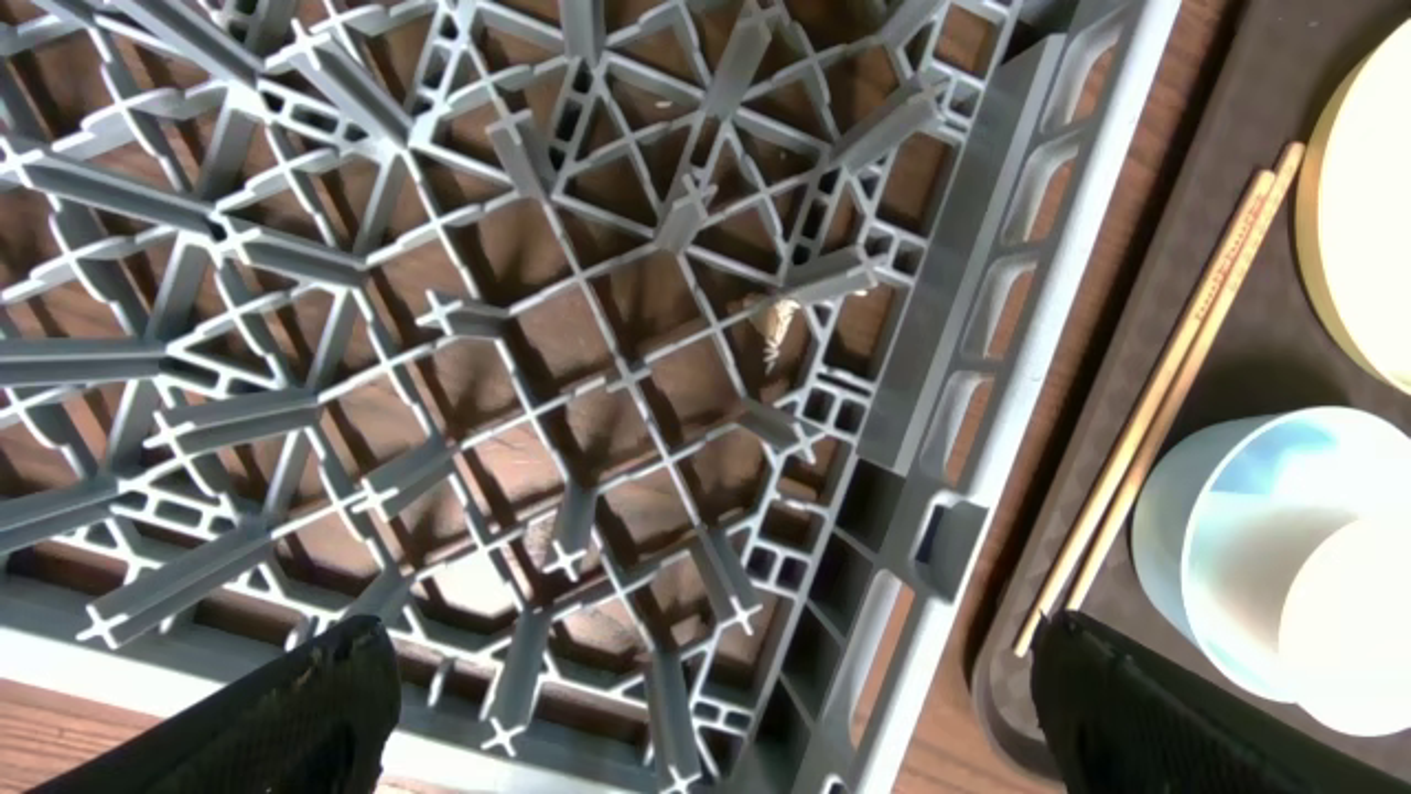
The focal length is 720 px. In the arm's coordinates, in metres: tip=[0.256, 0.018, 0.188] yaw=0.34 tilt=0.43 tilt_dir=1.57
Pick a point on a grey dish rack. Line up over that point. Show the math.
Grey dish rack: pixel (922, 417)
Going straight down, the gripper lands at: (632, 453)
Gap right in the image ≈ 0.099 m
Gap up in the image ≈ 0.020 m
Image right, in the arm's axes = (cos(yaw), sin(yaw)) = (cos(0.34), sin(0.34)) = (0.943, 0.333)
Image up, in the arm's axes = (-sin(yaw), cos(yaw)) = (-0.333, 0.943)
Move = gap right × image right + gap up × image up = 0.099 × (0.943, 0.333) + 0.020 × (-0.333, 0.943) = (0.087, 0.052) m
Goal = tip + move = (0.256, 0.018) + (0.087, 0.052) = (0.343, 0.070) m
Length of the move = √(0.087² + 0.052²) = 0.101 m
Lined up before the move (within 0.02 m)? 0.101 ≥ 0.02, so no
